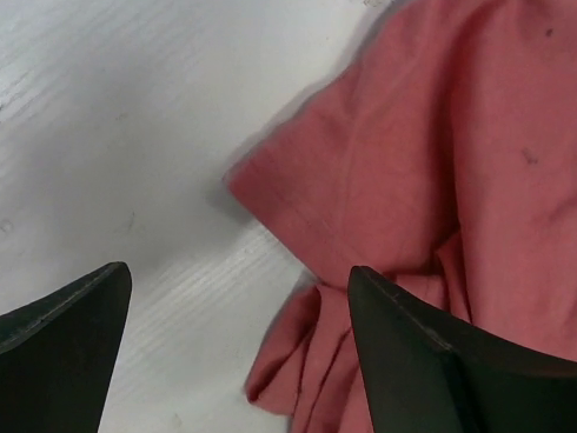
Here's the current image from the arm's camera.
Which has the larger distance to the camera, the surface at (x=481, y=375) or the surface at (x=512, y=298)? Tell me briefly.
Probably the surface at (x=512, y=298).
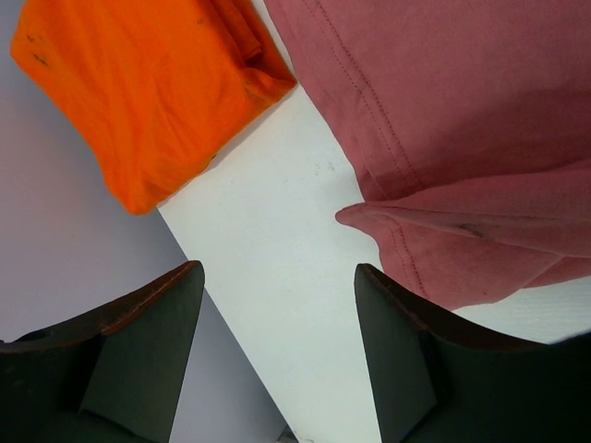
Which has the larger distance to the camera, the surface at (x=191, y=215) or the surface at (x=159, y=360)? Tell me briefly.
Probably the surface at (x=191, y=215).
